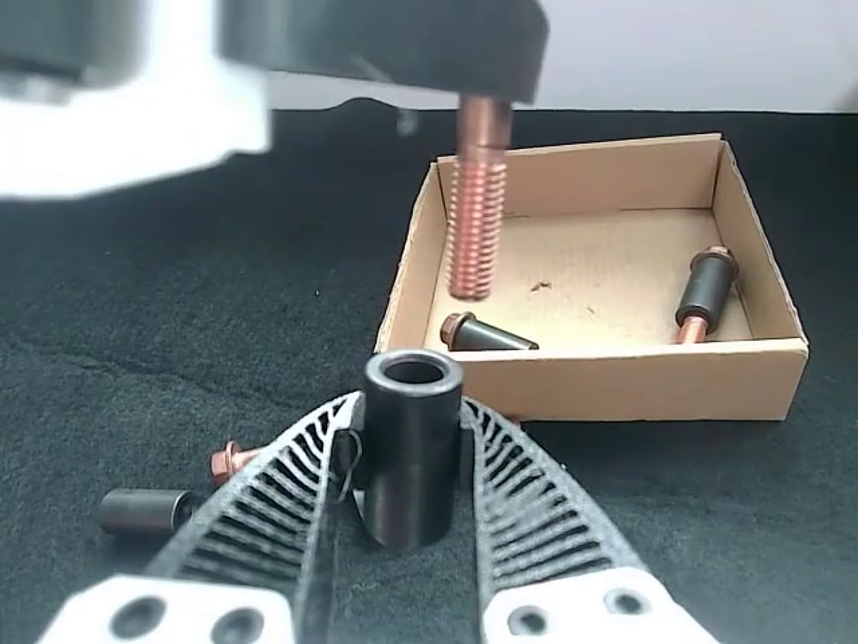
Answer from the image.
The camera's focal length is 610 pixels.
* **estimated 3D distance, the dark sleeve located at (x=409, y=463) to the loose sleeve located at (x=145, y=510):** 7 in
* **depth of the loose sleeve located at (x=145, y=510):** 10 in
